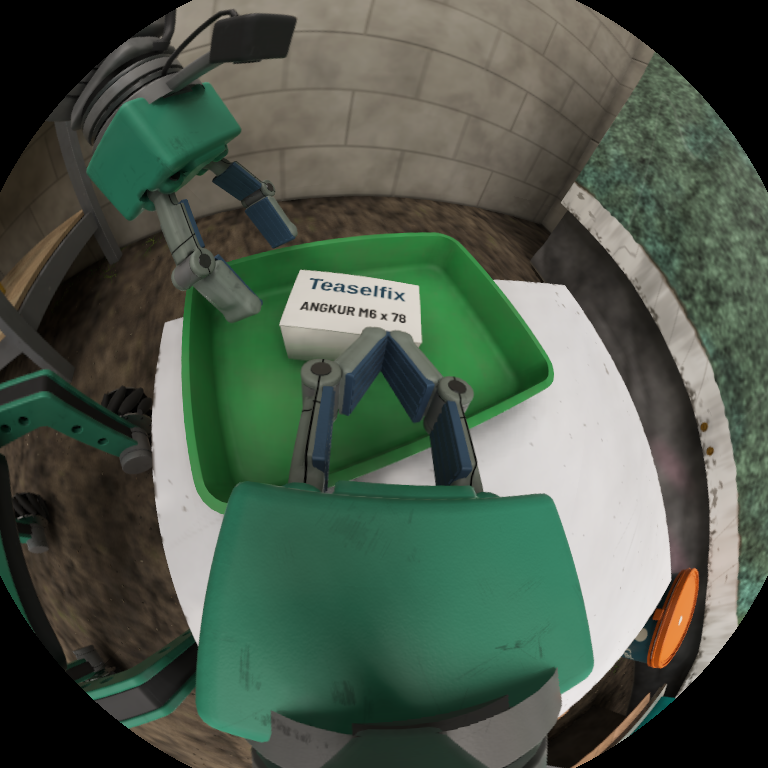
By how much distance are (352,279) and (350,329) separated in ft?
0.171

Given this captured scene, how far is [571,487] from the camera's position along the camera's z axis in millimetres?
199

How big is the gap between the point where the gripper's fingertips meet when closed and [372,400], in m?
0.082

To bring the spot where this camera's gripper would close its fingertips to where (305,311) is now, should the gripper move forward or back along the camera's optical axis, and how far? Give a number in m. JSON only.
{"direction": "forward", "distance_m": 0.047}

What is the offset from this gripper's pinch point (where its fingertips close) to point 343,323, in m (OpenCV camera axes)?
(-0.028, -0.029, 0.048)

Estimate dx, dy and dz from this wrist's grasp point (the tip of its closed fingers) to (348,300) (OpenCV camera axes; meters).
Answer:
(-0.026, -0.049, 0.058)

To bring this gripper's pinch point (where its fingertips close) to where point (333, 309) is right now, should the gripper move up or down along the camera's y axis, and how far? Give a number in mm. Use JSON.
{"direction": "up", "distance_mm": 40}

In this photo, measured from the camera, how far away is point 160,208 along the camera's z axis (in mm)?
71

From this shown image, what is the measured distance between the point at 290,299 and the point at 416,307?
9.6 cm

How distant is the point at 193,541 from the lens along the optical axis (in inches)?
5.07

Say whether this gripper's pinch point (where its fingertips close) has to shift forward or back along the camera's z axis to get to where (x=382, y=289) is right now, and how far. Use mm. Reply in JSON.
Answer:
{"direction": "forward", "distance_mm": 69}

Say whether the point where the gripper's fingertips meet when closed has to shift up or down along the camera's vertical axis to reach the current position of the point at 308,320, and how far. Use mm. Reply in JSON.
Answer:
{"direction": "up", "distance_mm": 31}

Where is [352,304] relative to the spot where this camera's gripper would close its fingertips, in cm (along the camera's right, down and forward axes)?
(-2.3, -4.5, 5.7)

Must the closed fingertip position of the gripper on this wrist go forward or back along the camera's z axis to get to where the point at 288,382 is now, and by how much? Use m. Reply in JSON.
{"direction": "forward", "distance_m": 0.071}

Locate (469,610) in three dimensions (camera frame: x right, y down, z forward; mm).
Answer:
(14, 36, 29)

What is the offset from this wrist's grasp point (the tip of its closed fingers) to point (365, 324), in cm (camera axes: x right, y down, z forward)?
(-1.3, -2.8, 5.0)

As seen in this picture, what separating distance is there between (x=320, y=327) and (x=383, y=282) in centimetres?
6.9

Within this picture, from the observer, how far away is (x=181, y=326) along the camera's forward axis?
20.2 cm

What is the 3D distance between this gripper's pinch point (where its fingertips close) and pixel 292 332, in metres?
0.083

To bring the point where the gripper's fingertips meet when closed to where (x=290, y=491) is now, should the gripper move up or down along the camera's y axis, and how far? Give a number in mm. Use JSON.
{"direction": "down", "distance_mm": 33}
